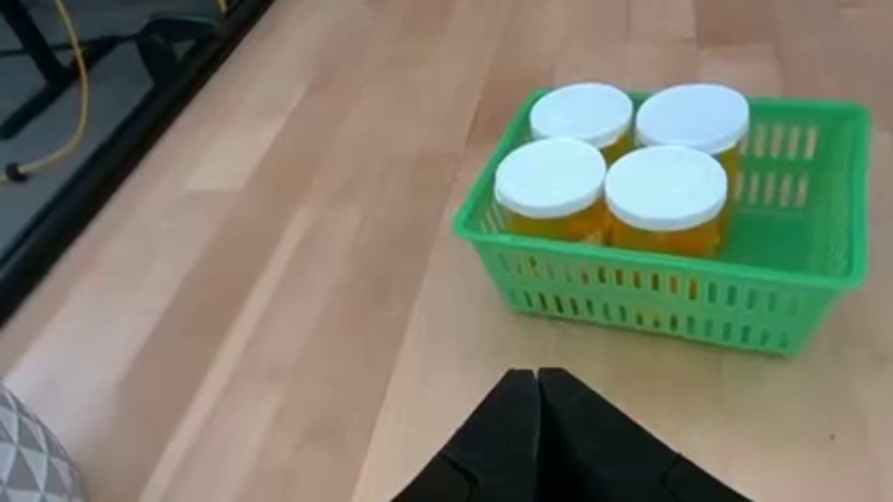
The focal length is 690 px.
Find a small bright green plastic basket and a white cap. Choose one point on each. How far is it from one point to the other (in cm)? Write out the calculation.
Small bright green plastic basket: pixel (748, 300), depth ≈ 25.4 cm
White cap: pixel (667, 182), depth ≈ 26.5 cm
Gap across the image ≈ 5.2 cm
Depth gap = 26.5 - 25.4 = 1.1 cm
Straight-line distance = sqrt(gap across the image^2 + depth gap^2) = sqrt(5.2^2 + 1.1^2) = 5.3 cm
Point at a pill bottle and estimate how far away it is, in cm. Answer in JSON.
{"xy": [582, 112], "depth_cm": 30.8}
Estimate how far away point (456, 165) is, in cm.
41.6
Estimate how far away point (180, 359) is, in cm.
34.0
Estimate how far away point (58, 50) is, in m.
2.93
